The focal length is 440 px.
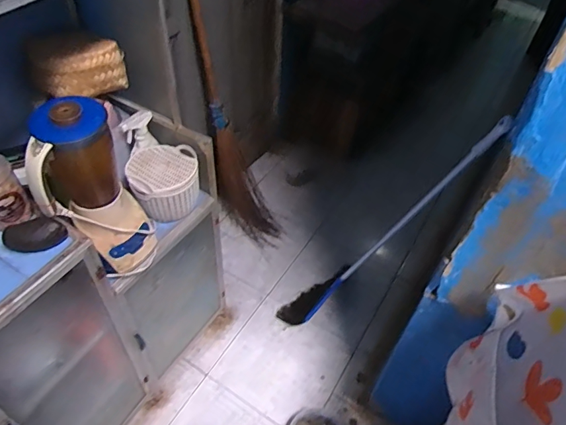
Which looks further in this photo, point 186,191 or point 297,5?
point 297,5

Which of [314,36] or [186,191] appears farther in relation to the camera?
[314,36]

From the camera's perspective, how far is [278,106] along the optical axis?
232.7cm

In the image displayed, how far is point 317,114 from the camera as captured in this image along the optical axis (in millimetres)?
2286

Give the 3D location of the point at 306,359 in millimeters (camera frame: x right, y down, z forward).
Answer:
(86, 544, 1624)

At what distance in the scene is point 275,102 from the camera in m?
2.302

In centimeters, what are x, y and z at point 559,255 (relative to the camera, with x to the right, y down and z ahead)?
(44.2, 6.8, 72.4)

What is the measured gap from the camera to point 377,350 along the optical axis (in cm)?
162.9

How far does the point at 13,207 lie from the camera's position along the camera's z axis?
845 mm

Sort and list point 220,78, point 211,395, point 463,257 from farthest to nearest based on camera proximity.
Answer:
1. point 220,78
2. point 211,395
3. point 463,257

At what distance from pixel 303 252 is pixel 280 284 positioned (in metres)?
0.197

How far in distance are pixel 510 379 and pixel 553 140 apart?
0.348 m

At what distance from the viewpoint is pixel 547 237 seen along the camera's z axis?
2.341 ft

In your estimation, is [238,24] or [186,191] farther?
[238,24]

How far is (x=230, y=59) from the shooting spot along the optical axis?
1.730 meters

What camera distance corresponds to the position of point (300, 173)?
2.250 metres

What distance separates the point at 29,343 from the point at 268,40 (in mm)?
1524

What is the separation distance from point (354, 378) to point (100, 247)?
1.050 metres

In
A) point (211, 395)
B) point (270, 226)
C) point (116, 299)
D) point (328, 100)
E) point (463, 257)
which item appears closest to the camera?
point (463, 257)

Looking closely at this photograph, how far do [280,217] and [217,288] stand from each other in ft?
2.322

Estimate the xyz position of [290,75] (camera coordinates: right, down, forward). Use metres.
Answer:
(0.037, -0.703, 2.248)

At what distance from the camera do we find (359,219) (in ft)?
6.480

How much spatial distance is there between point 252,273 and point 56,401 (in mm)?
956
